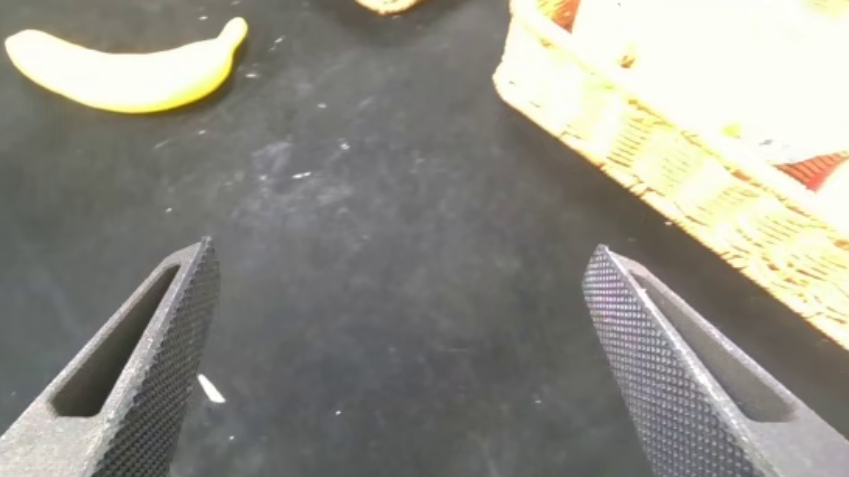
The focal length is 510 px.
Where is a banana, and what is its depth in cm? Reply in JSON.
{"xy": [125, 70], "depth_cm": 35.3}
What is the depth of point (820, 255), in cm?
24.2
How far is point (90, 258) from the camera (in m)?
0.328
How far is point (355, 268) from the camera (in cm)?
30.8
